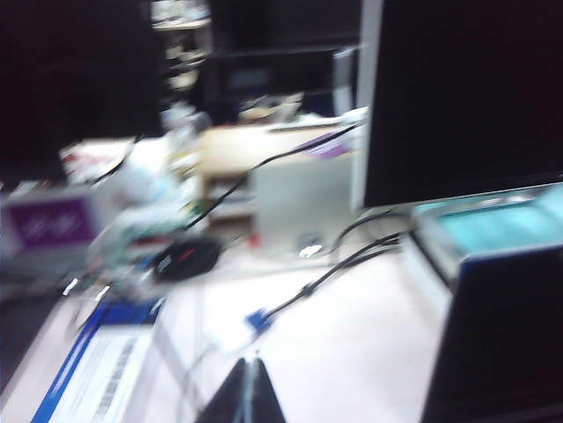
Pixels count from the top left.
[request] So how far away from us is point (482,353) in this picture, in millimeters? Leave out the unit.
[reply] 340
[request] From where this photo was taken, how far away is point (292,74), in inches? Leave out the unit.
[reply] 27.7
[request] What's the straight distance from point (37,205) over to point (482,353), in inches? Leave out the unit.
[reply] 22.3
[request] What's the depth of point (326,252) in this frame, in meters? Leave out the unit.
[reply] 0.672
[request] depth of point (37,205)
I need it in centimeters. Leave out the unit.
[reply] 55.1
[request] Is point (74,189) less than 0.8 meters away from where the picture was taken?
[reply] Yes
